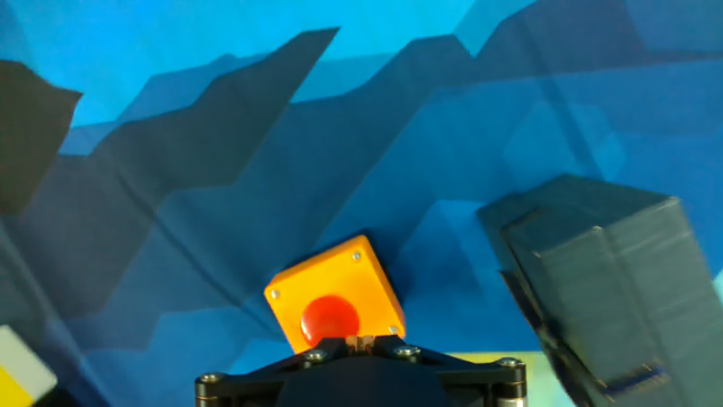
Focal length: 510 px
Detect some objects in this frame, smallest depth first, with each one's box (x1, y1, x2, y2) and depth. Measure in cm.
1. dark gray box: [479, 176, 723, 407]; 25.7 cm
2. orange box with red button: [264, 236, 406, 353]; 36.0 cm
3. yellow and white block: [0, 326, 56, 407]; 43.9 cm

